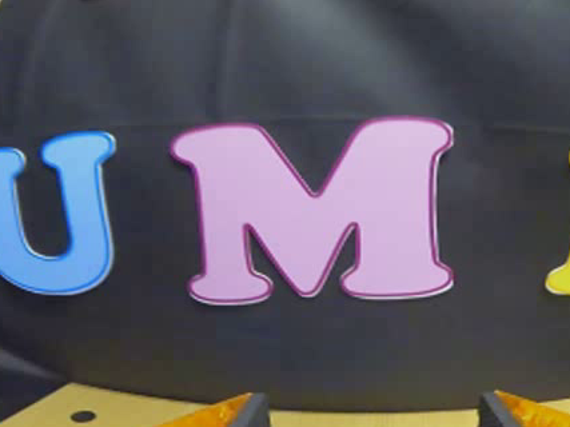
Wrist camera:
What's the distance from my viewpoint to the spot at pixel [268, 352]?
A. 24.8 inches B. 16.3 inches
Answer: A
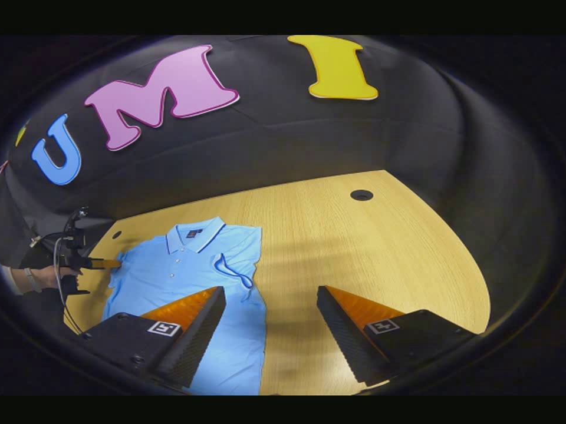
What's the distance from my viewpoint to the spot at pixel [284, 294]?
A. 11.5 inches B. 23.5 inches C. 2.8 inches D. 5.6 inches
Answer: A
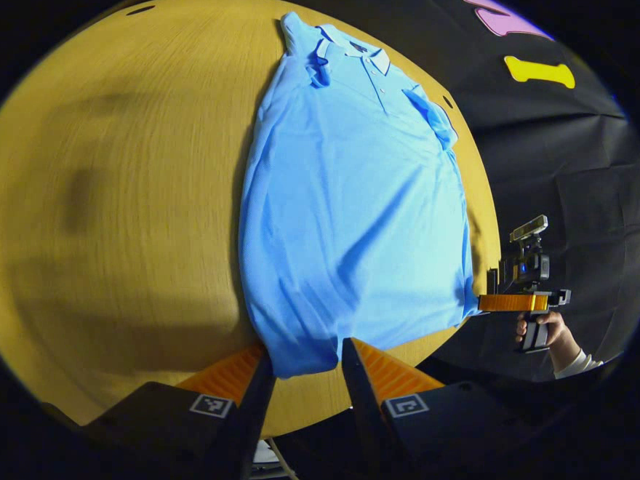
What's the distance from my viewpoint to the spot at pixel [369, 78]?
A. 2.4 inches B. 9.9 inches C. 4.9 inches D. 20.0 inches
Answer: B
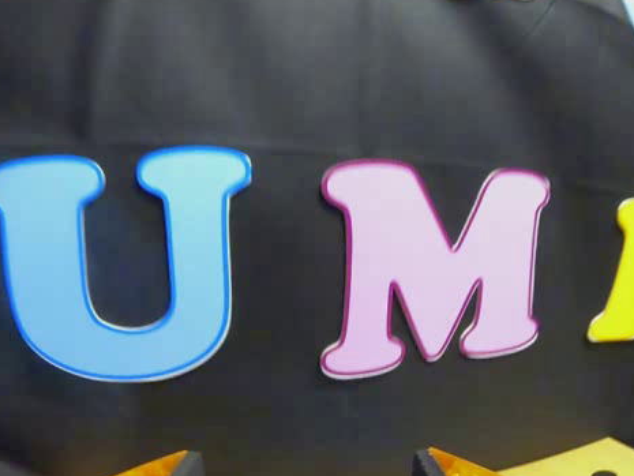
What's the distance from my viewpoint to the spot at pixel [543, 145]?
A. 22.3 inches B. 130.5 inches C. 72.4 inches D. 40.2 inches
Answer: A
